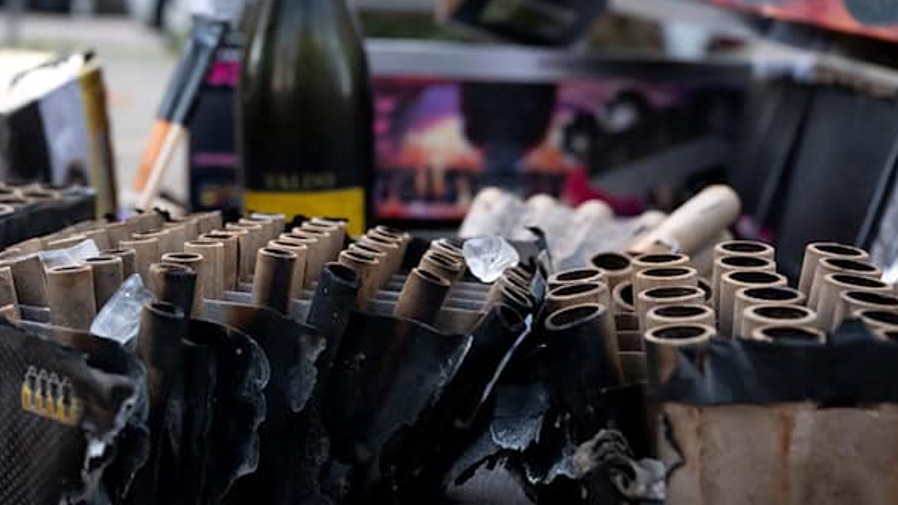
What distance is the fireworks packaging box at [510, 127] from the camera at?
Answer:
I'd estimate 108.8 cm.
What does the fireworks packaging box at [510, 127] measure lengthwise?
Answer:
Approximately 41.8 cm.
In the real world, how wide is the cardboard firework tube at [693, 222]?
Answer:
Best guess: 2.6 cm.
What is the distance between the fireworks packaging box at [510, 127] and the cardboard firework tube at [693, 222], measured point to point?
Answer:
They're about 35.1 cm apart.
